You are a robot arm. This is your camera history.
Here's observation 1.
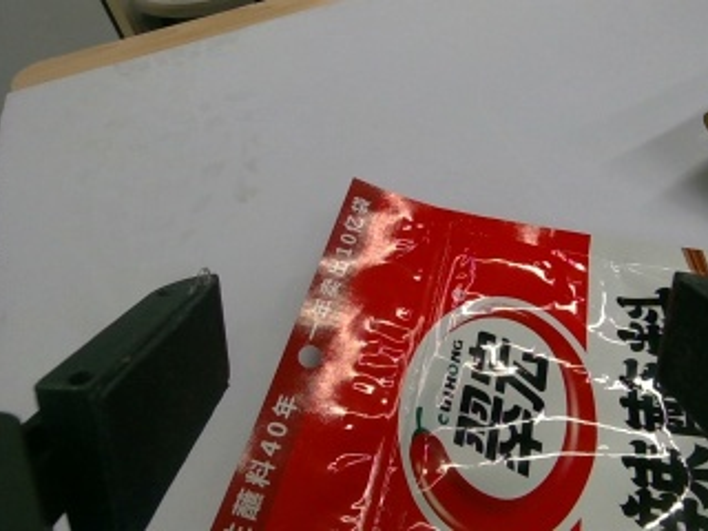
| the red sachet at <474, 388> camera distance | 16.0 centimetres. |
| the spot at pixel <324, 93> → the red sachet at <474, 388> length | 21.0 centimetres. |
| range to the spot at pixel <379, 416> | 15.6 centimetres. |
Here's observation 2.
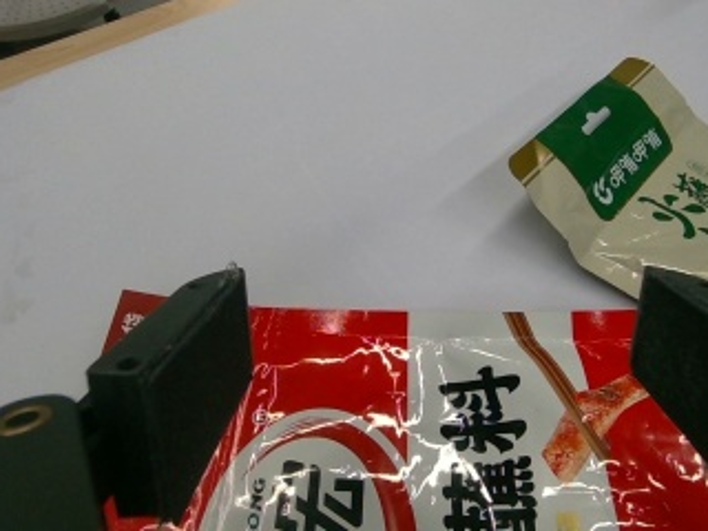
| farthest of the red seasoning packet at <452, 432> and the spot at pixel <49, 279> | The spot at pixel <49, 279>. |
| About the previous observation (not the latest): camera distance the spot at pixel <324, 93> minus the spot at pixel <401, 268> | 11.1 centimetres. |
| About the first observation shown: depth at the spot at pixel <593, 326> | 16.9 centimetres. |
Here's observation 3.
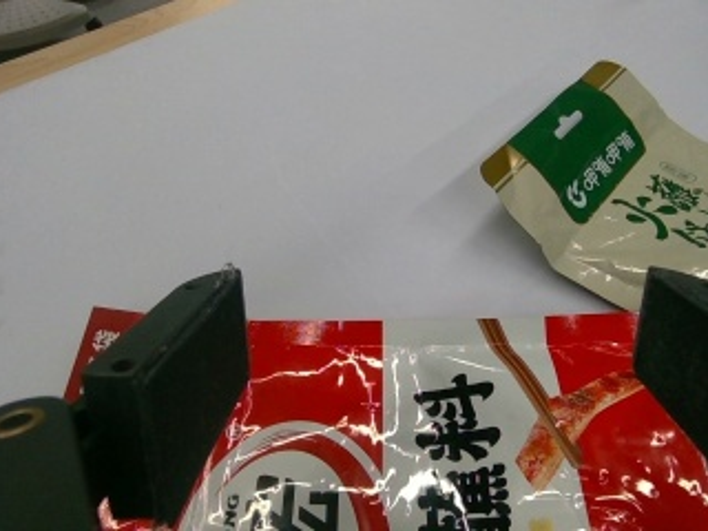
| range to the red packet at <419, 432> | 15.4 centimetres. |
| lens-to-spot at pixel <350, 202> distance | 22.9 centimetres. |
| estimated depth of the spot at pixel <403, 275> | 20.0 centimetres. |
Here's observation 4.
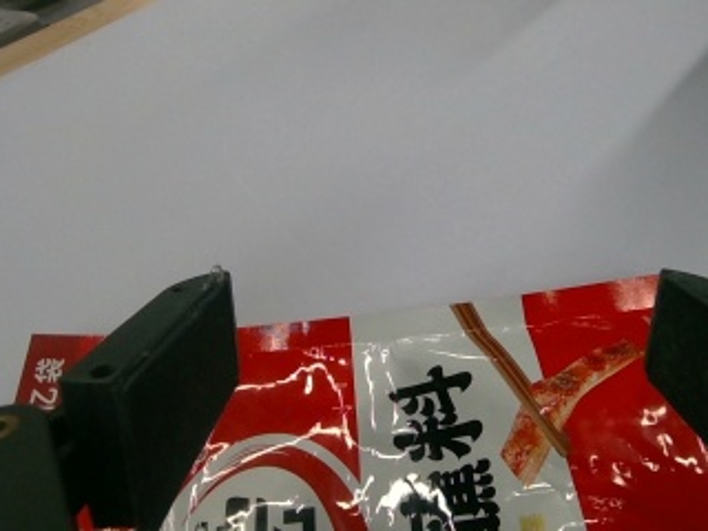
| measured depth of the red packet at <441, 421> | 14.2 centimetres. |
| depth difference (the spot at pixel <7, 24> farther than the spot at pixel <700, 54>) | 123.9 centimetres. |
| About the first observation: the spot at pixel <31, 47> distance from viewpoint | 115.4 centimetres. |
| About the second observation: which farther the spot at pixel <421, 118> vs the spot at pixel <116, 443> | The spot at pixel <421, 118>. |
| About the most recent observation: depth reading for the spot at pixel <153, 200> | 22.9 centimetres. |
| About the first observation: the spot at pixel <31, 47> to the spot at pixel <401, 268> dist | 133.0 centimetres. |
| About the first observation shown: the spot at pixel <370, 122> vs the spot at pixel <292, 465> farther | The spot at pixel <370, 122>. |
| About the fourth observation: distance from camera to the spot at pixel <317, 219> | 20.7 centimetres. |
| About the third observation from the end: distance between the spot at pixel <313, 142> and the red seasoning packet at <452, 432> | 16.8 centimetres. |
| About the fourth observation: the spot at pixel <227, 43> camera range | 30.2 centimetres. |
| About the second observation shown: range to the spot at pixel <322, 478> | 14.7 centimetres. |
